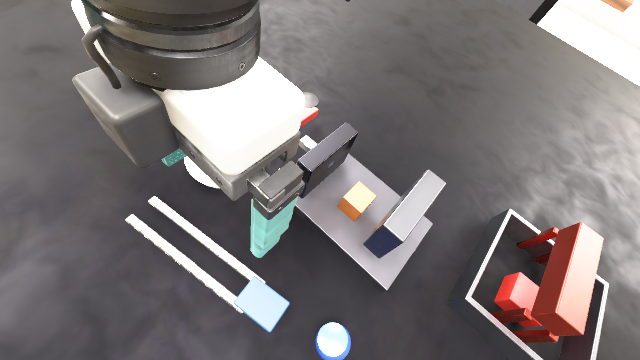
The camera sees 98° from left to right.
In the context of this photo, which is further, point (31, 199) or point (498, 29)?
point (498, 29)

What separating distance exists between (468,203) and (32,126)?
1.993 ft

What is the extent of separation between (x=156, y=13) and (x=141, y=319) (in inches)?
11.71

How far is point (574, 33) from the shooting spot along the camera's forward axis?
9.972ft

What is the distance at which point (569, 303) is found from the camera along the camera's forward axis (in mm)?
279

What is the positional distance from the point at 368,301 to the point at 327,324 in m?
0.067

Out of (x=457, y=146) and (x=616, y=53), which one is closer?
(x=457, y=146)

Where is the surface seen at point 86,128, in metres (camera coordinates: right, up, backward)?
(-0.305, 0.067, -0.368)

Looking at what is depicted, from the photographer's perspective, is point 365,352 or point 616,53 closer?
point 365,352

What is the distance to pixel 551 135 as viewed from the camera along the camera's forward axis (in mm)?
570

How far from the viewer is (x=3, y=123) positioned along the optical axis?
0.348 m

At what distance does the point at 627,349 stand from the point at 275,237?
0.499 m

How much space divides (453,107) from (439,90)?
0.048 metres

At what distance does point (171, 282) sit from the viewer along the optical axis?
29.9 cm

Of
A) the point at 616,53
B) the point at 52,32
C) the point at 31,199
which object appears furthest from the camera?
the point at 616,53

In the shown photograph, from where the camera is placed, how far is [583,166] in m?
0.541

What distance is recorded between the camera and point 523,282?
0.354m

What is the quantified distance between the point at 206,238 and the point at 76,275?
0.412 ft

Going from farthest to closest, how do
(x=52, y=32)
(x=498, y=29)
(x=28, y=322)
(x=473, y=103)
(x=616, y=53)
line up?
(x=616, y=53)
(x=498, y=29)
(x=473, y=103)
(x=52, y=32)
(x=28, y=322)

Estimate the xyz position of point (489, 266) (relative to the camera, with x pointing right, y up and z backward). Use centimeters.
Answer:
(23.4, -11.9, -38.8)

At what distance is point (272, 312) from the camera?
297 mm

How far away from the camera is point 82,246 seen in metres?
0.299

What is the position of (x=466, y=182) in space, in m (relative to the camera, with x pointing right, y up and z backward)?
(0.239, -0.004, -0.458)
